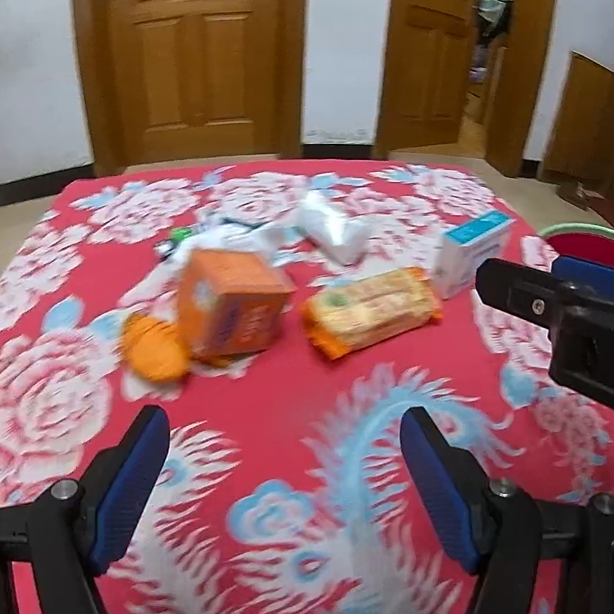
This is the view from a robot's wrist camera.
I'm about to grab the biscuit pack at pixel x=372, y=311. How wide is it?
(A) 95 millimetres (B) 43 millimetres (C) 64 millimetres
B
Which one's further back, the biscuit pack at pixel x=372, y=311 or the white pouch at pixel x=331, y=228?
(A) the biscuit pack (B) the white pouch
B
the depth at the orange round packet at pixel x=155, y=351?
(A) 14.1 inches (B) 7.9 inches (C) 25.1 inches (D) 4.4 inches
B
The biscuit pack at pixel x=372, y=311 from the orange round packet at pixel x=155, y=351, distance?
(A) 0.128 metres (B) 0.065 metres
A
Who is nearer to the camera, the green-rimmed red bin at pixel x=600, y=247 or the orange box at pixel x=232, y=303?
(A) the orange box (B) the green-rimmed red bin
A
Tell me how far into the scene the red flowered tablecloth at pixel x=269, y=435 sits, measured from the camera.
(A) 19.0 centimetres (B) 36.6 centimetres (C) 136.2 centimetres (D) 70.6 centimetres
A
